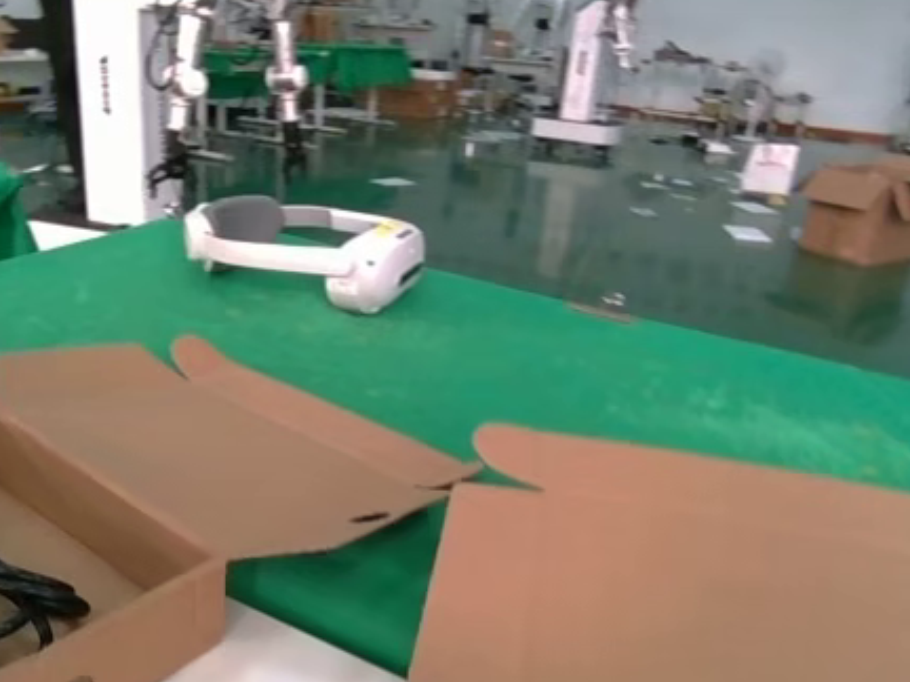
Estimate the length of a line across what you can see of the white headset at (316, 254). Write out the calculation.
Actual size ≈ 24.1 cm
Opposite edges: (185, 232), (420, 273)
Apparent size = √((420 − 185)² + (273 − 232)²) = 239 px
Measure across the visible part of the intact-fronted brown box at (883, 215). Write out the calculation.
Actual size ≈ 36.6 cm
Opposite edges: (883, 158), (883, 262)
Apparent size = 262 − 158 = 104 px
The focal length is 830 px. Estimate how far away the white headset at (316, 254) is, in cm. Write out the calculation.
Distance from the camera = focal length × actual size / apparent size = 830 × 24.1 / 239 = 83.7 cm
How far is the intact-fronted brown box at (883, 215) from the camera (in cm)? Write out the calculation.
Distance from the camera = focal length × actual size / apparent size = 830 × 36.6 / 104 = 292.1 cm
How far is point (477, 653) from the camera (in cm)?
33.7
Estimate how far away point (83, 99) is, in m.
2.31
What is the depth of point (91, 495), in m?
0.48
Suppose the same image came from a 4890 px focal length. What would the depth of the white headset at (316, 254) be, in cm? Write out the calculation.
Distance from the camera = focal length × actual size / apparent size = 4890 × 24.1 / 239 = 493.1 cm
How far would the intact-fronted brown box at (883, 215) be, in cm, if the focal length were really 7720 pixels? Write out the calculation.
Distance from the camera = focal length × actual size / apparent size = 7720 × 36.6 / 104 = 2716.8 cm
